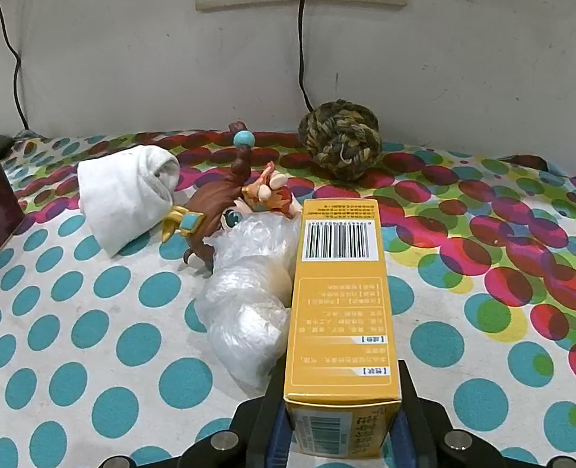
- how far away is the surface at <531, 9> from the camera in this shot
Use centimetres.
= 18.9
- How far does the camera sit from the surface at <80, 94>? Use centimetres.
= 34.8
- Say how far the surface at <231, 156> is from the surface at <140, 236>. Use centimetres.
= 10.3
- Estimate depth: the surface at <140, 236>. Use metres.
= 0.222
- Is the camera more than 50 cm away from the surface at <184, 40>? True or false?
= false
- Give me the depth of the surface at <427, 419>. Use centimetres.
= 8.0
